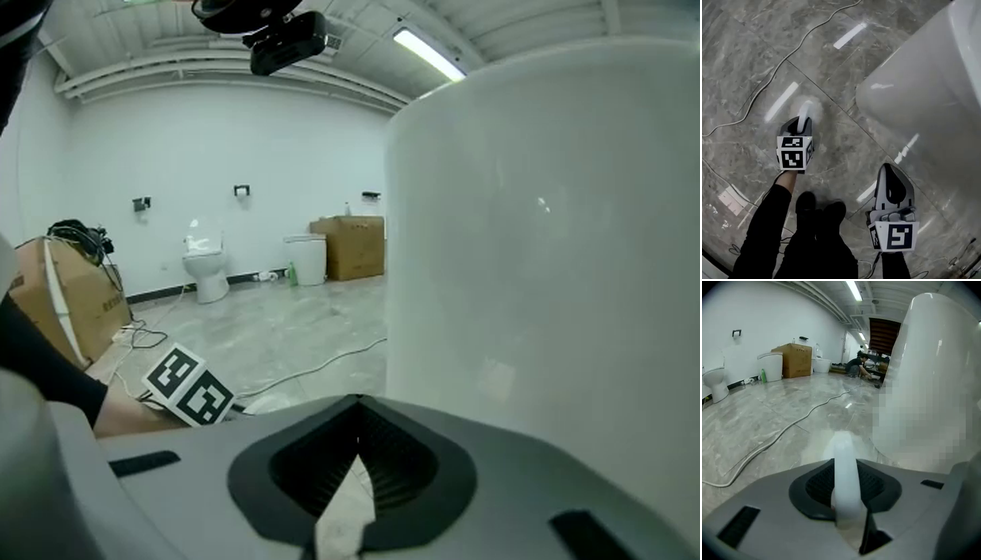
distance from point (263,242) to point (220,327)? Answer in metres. roughly 1.5 m
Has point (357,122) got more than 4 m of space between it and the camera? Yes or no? no
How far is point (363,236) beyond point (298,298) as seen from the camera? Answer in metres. roughly 0.5 m
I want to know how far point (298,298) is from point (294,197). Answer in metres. roughly 1.5 m
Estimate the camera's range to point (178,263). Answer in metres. roughly 1.9 m
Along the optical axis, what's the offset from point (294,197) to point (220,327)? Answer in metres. roughly -1.4 m
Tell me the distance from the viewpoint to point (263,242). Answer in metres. roughly 2.3 m
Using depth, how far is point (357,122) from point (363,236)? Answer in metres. roughly 1.9 m
